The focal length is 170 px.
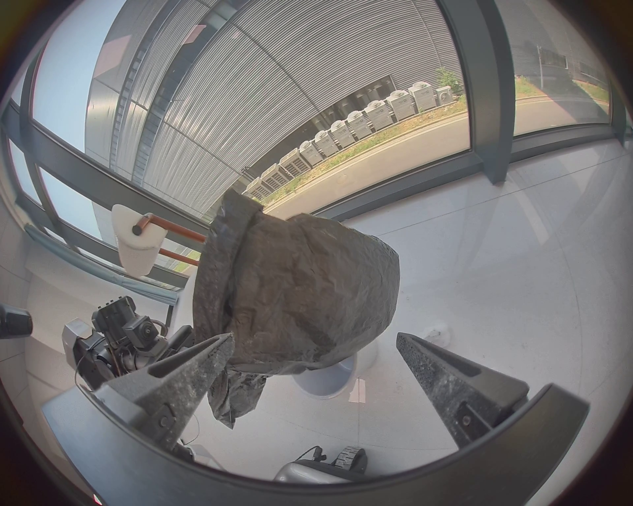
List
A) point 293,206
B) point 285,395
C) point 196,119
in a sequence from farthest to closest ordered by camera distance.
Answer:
point 293,206 → point 285,395 → point 196,119

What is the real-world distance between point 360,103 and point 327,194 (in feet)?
1.418

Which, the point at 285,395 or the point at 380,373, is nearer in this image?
the point at 380,373

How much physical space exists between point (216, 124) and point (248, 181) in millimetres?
294

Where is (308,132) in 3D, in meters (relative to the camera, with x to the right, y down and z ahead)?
(-0.024, -0.436, 0.541)

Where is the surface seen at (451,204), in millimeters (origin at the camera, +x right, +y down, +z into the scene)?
(518, -190, 532)

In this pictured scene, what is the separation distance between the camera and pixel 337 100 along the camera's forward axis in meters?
0.431

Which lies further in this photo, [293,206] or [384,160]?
[293,206]

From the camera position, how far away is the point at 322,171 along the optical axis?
2.293ft

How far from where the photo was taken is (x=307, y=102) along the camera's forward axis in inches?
17.30

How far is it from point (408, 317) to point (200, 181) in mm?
1054

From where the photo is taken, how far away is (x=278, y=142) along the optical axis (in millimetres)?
571

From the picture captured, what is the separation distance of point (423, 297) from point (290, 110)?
758 mm

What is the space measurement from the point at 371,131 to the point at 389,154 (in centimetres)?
12.8

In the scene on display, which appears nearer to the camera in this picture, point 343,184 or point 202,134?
point 202,134

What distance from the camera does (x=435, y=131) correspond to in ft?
1.530

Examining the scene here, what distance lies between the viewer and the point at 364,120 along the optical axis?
1.596 feet

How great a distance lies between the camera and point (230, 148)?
0.575 metres

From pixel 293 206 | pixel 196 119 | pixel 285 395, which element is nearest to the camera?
pixel 196 119

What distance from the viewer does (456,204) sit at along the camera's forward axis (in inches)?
20.37

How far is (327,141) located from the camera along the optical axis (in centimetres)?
57.2

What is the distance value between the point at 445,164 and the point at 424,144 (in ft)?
0.405

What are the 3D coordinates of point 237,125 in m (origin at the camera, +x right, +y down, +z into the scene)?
(-0.279, -0.461, 0.494)
